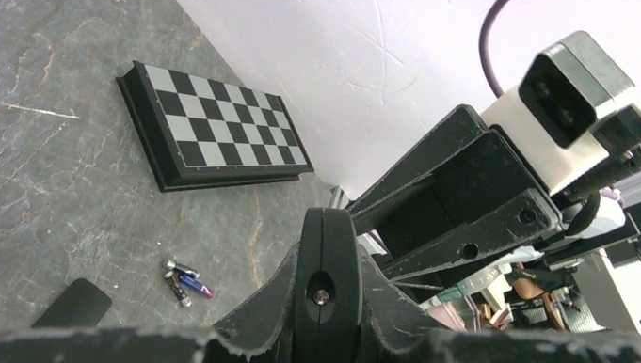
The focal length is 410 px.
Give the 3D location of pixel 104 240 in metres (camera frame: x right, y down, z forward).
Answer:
(-0.212, 0.058, 0.403)

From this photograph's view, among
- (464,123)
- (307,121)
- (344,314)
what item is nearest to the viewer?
(344,314)

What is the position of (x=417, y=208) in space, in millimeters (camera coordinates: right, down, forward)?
(60, 17, 248)

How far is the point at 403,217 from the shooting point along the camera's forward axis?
0.254 metres

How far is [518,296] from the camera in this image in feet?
4.981

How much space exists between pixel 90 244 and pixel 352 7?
1.783 feet

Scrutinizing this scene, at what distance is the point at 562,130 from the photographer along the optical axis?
0.201 metres

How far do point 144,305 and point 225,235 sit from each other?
15.4 cm

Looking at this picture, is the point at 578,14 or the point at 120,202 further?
the point at 578,14

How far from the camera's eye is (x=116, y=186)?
441mm

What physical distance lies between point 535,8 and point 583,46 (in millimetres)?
557

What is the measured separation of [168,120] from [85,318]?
24.1cm

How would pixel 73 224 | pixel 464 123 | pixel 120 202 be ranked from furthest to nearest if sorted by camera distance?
pixel 120 202 > pixel 73 224 > pixel 464 123

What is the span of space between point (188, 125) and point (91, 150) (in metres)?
0.121

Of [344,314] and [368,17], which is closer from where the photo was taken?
[344,314]

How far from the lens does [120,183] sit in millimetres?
447

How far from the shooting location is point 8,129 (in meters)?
0.378

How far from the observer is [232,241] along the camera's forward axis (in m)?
0.546

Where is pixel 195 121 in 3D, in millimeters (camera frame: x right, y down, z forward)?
(-162, -77, 537)

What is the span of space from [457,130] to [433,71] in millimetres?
551

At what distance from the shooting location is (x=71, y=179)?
40.4cm

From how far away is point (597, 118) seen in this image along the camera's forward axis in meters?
0.175

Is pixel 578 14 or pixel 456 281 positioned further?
pixel 578 14
